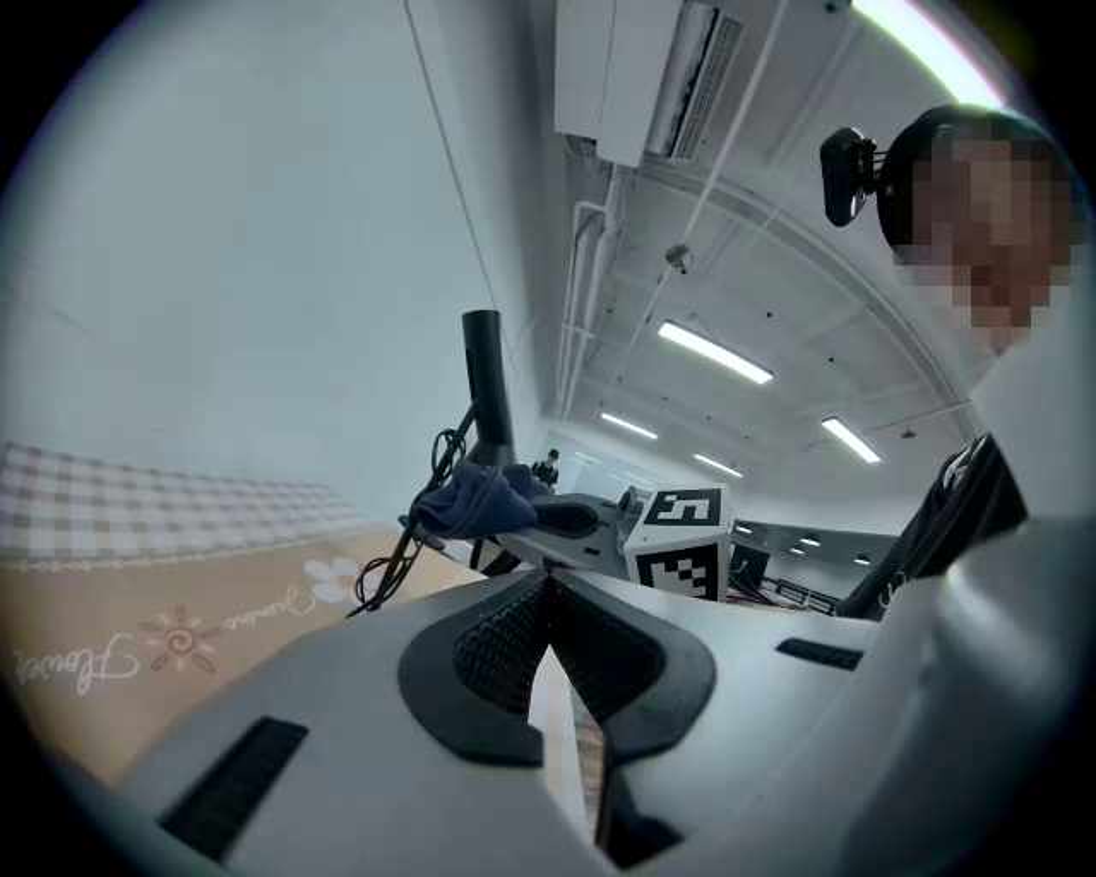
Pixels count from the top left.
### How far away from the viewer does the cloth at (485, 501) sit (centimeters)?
Around 20.6 centimeters

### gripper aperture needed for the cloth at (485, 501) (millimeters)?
Around 59 millimeters

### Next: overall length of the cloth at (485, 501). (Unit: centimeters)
Around 9.3 centimeters

